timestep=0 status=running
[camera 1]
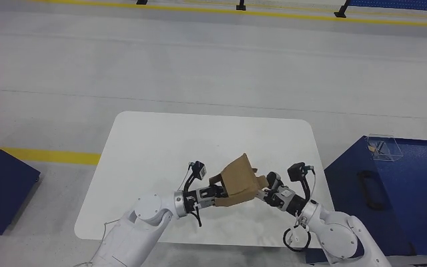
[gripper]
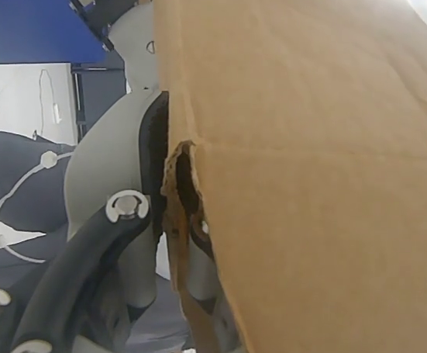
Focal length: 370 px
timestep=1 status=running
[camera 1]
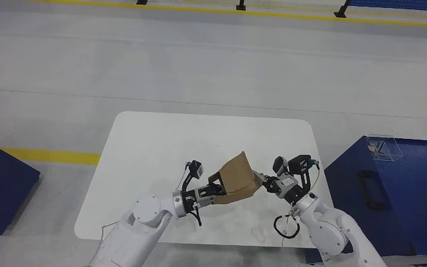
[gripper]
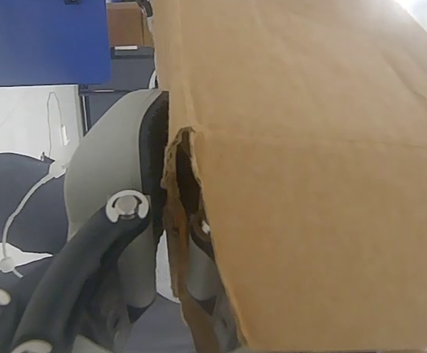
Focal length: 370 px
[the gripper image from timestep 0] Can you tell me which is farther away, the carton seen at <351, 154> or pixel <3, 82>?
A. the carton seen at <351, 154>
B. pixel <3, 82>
B
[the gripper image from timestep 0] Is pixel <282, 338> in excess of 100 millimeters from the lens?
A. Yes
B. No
B
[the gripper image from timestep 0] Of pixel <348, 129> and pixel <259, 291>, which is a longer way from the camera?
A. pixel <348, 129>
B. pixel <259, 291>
A
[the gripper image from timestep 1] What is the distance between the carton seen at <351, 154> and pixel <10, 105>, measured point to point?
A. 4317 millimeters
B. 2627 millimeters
B
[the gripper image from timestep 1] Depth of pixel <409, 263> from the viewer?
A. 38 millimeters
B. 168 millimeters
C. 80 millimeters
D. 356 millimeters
C
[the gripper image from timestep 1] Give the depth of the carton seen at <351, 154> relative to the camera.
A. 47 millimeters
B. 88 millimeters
B
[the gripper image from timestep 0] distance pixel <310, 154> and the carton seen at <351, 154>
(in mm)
10 millimeters.
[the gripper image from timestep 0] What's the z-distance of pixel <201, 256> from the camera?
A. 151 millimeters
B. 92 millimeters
B
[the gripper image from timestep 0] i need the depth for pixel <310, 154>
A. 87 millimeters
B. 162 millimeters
A
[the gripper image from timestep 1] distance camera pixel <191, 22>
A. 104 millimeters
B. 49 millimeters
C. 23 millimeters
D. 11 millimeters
A
